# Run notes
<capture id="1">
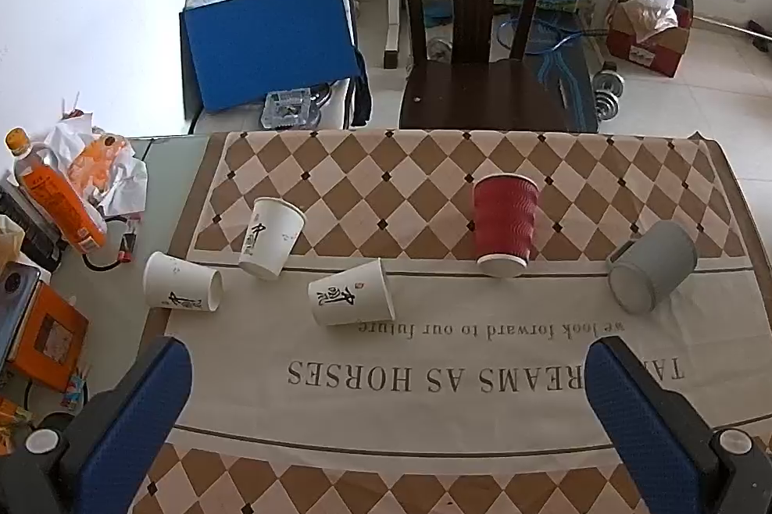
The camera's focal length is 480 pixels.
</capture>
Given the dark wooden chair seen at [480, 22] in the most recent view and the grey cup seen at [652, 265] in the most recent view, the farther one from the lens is the dark wooden chair.
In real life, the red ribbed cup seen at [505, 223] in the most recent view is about 13.0 centimeters long.
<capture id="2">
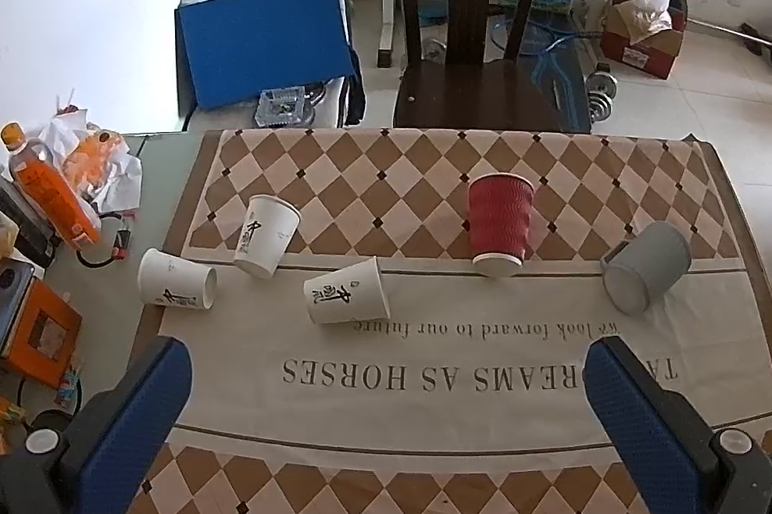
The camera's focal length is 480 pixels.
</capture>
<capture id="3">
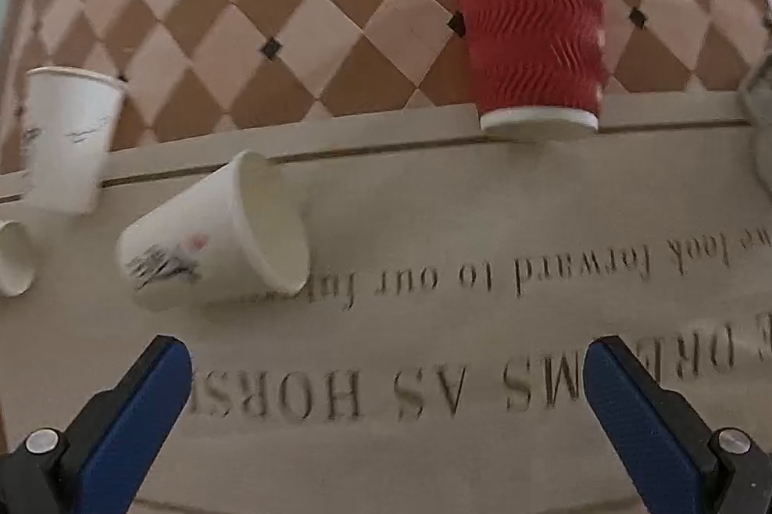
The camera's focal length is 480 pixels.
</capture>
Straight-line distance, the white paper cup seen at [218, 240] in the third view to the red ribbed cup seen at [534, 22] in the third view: 18.1 centimeters.
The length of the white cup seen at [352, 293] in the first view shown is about 9.2 centimeters.
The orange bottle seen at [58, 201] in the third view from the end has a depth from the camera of 55.0 centimeters.
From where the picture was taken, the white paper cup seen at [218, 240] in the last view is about 20.9 centimeters away.
